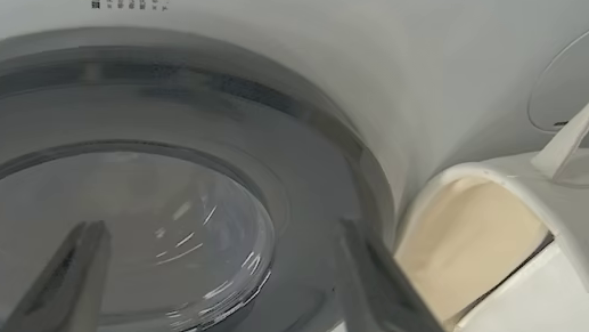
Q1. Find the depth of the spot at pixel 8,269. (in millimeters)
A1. Close to 505 mm.

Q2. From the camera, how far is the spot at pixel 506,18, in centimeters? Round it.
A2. Its depth is about 41 cm.

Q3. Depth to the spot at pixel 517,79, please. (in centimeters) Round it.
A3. I'd estimate 46 cm.

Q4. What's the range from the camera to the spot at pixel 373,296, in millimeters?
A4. Roughly 89 mm from the viewpoint.

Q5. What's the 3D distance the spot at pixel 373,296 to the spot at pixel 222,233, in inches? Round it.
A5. roughly 18 in

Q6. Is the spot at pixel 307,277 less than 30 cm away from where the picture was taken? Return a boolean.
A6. False

